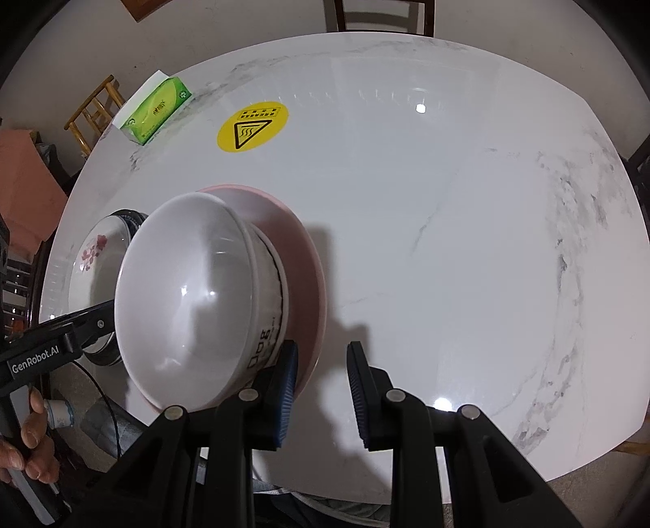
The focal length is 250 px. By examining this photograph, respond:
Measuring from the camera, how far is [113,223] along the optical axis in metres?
0.222

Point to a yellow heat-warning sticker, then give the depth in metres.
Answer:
(252, 126), 0.261 metres

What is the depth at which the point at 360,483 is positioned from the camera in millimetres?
154

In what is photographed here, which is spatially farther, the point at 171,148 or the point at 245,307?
the point at 171,148

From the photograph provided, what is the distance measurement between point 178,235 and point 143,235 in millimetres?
25

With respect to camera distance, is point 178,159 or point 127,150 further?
point 127,150

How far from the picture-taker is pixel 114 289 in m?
0.239

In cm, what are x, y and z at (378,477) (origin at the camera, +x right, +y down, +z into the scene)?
(4.7, 16.0, 15.3)

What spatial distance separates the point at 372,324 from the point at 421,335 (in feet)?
0.128

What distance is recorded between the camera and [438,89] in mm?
231

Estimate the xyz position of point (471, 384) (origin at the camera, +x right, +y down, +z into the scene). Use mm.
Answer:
(118, 81, 158)

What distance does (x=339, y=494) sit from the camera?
15.3 cm

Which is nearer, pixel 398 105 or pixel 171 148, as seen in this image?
pixel 398 105

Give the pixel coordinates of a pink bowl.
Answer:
[300,260]

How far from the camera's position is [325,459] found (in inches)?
6.47

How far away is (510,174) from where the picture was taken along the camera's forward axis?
0.620ft

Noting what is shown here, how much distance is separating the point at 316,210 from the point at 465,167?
0.516ft

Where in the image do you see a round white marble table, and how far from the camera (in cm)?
(447, 202), 19.5 cm

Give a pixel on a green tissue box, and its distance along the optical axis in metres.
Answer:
(156, 109), 0.283 metres

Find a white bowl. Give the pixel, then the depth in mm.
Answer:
[190, 296], 149 mm

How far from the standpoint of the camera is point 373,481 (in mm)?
152

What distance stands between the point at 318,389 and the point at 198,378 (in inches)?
3.52
